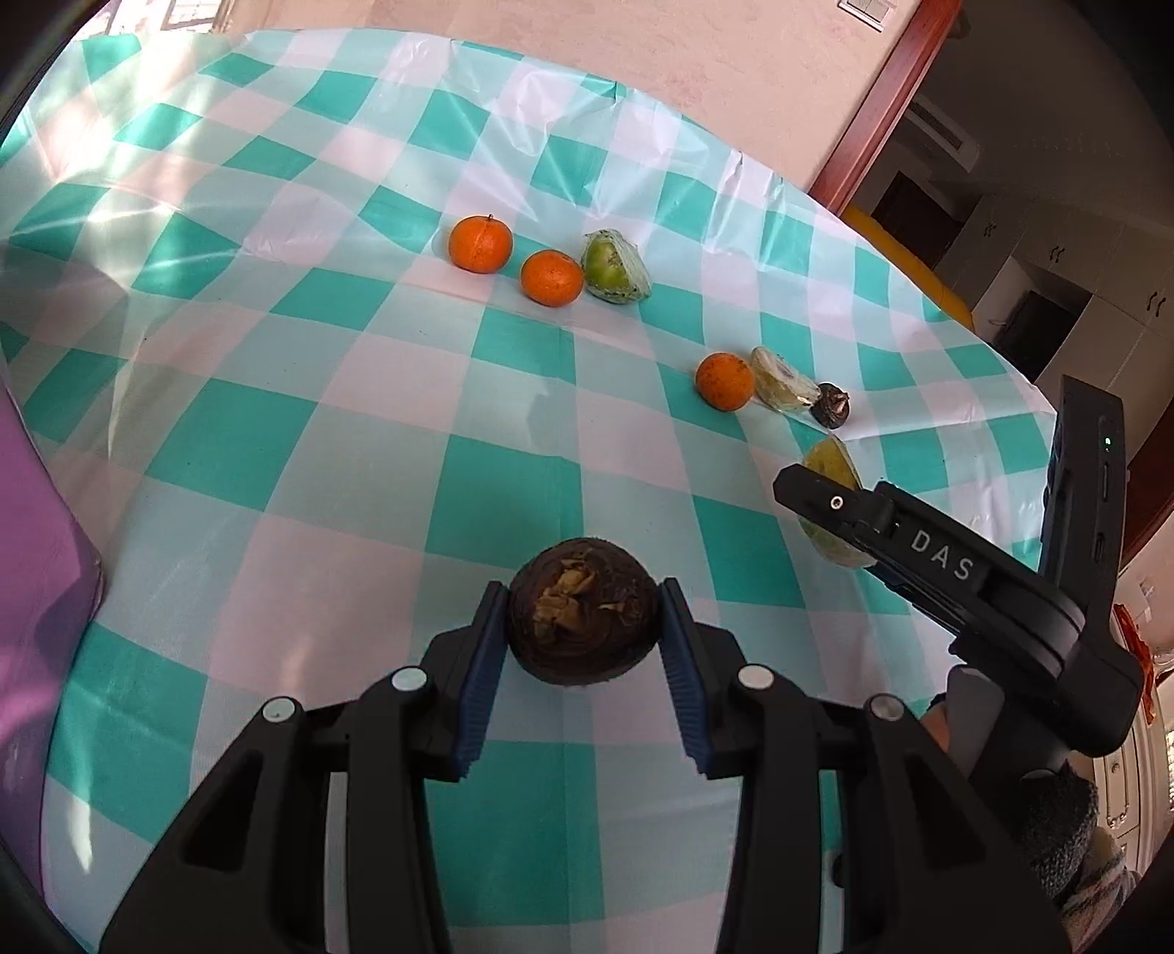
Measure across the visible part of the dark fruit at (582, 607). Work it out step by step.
Real size: about 3.8 cm
Edge pixels: (580, 538), (585, 685)
Apparent size = sqrt((585 - 580)^2 + (685 - 538)^2) = 147 px
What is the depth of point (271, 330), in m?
0.172
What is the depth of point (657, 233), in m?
0.349
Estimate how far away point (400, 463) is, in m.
0.157
